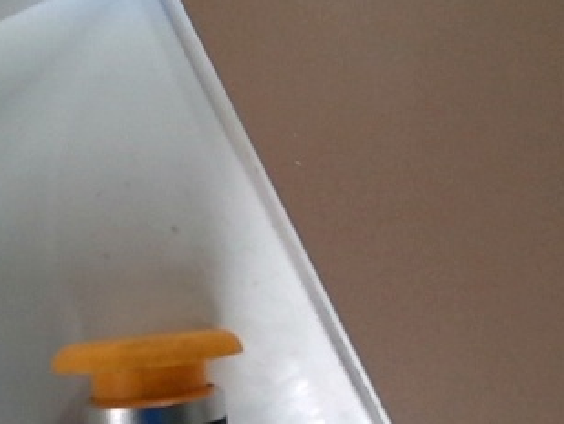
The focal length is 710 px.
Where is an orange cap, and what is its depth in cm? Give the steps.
Pixel: (161, 368)
Endpoints: (145, 335), (152, 404)
Size in the image = sqrt((152 - 145)^2 + (404 - 335)^2) = 69 px
Actual size: about 1.4 cm
Distance = focal length * actual size / size in the image = 710 * 1.4 / 69 = 14.4 cm
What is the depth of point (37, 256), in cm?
16.6
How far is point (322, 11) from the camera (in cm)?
37.9
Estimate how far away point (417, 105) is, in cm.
37.9
